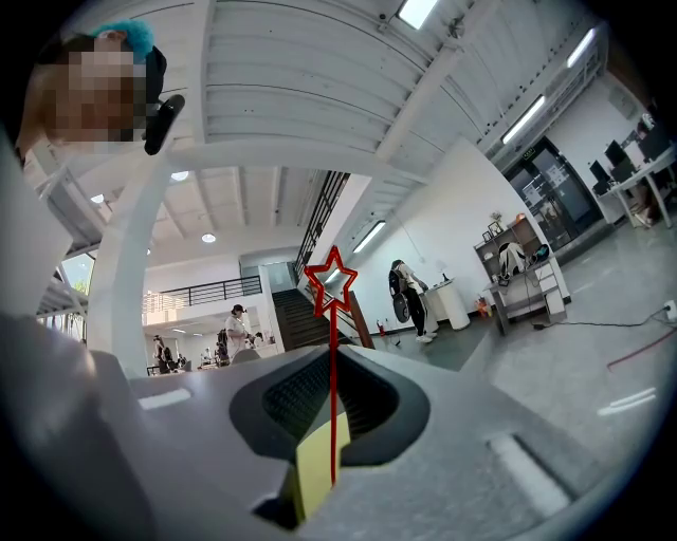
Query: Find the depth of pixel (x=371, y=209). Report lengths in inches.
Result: I'd estimate 120.2 in.
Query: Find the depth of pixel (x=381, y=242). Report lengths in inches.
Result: I'd estimate 148.8 in.
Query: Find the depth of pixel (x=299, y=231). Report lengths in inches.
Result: I'd estimate 319.0 in.
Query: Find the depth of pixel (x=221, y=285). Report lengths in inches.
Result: I'd estimate 229.3 in.
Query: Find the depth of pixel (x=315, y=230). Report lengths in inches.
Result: I'd estimate 176.1 in.
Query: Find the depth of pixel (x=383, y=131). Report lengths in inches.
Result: I'd estimate 61.3 in.
